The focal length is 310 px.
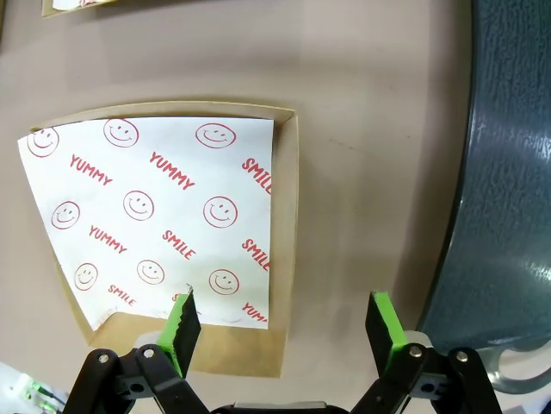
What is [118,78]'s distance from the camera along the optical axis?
13.6 cm

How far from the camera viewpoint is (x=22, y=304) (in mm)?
203

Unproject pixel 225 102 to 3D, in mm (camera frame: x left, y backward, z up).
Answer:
(24, -139, 52)

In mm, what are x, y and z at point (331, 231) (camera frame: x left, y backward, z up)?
(-29, -162, -9)

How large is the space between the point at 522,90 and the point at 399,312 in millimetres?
151

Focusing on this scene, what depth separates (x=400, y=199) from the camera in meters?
0.153

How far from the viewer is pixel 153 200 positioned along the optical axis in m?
0.154

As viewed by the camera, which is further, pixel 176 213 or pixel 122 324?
pixel 122 324

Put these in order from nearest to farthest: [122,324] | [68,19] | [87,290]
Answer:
[68,19] → [87,290] → [122,324]

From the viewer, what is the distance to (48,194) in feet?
0.414

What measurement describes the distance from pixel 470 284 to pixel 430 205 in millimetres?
62

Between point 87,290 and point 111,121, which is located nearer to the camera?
point 111,121

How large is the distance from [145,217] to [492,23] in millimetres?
211

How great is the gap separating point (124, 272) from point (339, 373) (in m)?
0.163

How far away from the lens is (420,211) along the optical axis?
155 mm

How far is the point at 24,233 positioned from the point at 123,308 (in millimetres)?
95

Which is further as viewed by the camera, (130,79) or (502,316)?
(502,316)

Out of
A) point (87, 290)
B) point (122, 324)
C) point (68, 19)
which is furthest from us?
point (122, 324)

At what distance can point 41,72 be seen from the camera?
0.134 meters

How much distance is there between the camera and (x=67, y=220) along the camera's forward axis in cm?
13.9

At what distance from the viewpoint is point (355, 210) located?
156 millimetres

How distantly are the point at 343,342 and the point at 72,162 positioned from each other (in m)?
0.192

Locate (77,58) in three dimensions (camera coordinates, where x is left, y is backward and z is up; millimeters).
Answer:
(109, -131, 85)
